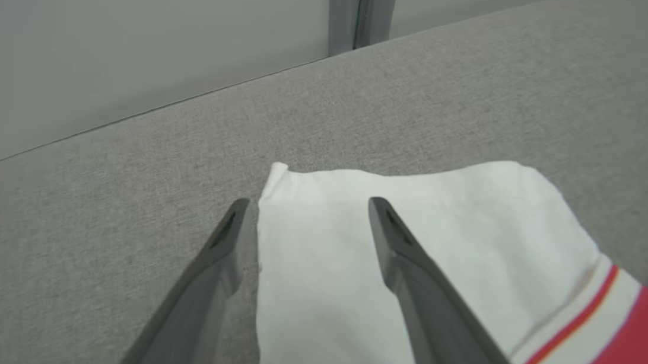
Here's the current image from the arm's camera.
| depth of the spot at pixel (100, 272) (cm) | 12.5 |
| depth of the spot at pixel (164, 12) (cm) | 37.1 |
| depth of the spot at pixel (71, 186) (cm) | 14.9 |
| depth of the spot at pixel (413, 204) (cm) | 13.2 |
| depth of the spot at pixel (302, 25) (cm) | 46.5 |
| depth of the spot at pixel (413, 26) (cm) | 54.2 |
